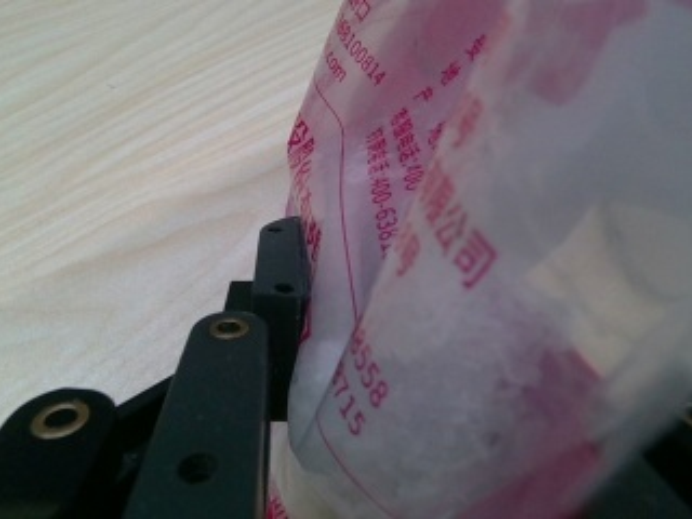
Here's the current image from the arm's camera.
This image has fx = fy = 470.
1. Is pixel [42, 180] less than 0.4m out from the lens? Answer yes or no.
yes
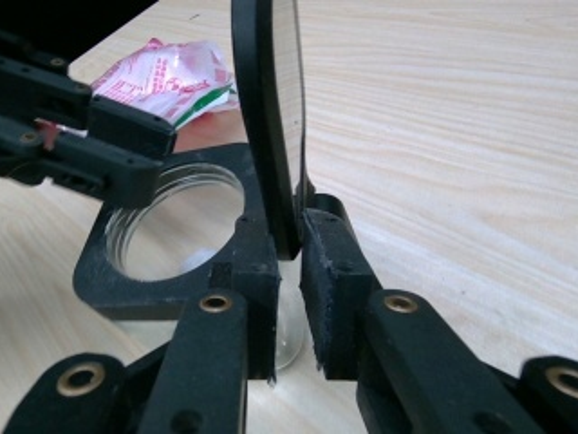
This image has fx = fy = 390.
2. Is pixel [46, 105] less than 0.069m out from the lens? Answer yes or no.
no
